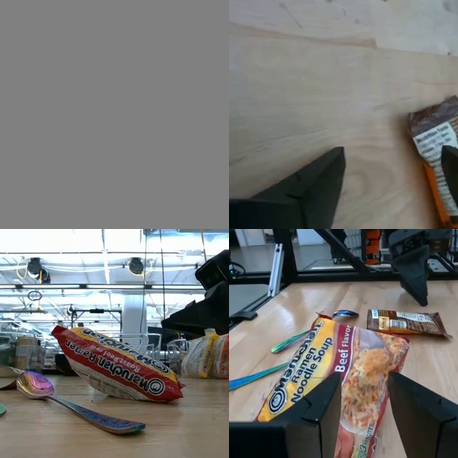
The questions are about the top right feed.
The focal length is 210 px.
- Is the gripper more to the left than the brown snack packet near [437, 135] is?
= yes
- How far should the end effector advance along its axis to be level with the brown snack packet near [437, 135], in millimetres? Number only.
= 30
